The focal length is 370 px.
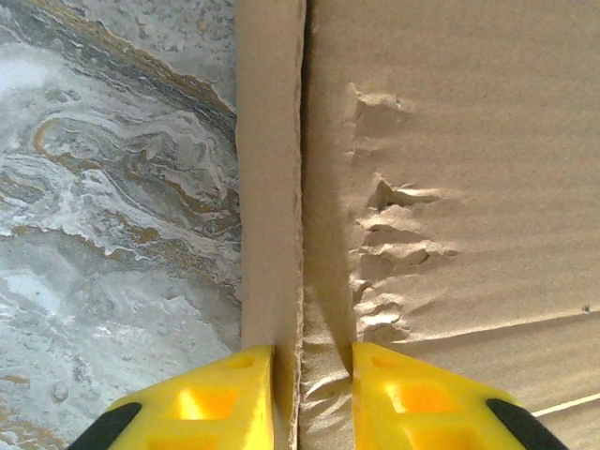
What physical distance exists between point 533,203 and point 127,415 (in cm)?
11.9

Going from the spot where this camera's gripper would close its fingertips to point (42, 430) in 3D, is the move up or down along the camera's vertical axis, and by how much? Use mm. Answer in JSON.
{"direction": "down", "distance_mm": 35}

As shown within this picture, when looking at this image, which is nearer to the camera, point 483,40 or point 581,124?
point 483,40

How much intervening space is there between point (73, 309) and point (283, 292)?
0.077m

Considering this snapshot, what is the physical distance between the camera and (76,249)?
4.36 inches

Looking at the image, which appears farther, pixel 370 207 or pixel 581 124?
pixel 581 124

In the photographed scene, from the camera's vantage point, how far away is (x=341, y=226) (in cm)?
8.5

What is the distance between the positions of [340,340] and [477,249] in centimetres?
5.1

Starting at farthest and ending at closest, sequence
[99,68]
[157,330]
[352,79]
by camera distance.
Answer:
[157,330], [99,68], [352,79]

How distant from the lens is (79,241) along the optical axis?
0.110 m

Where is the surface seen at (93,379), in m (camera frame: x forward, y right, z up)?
(0.124, -0.072, -0.052)

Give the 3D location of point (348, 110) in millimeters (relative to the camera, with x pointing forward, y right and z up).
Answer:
(80, 10, 25)

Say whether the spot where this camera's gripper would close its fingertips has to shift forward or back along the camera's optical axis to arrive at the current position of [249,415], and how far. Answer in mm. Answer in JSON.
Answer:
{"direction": "back", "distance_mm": 34}

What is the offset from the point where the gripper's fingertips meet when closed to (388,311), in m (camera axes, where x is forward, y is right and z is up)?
(0.002, 0.020, 0.013)

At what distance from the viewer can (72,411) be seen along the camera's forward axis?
12.5 centimetres

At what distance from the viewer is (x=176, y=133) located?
111mm

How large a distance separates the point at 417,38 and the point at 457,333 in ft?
0.264

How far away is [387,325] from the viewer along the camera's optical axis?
9.5cm

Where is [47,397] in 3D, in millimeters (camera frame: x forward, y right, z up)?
(121, -86, -57)

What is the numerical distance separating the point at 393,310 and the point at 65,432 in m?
0.121

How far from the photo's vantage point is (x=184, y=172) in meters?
0.115

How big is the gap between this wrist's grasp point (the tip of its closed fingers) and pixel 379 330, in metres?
0.020

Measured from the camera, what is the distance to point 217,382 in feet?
0.232

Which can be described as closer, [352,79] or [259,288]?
[352,79]

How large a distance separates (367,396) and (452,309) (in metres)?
0.051

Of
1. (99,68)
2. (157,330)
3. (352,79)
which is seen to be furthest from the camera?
(157,330)

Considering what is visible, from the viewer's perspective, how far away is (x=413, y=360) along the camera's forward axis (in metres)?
0.077
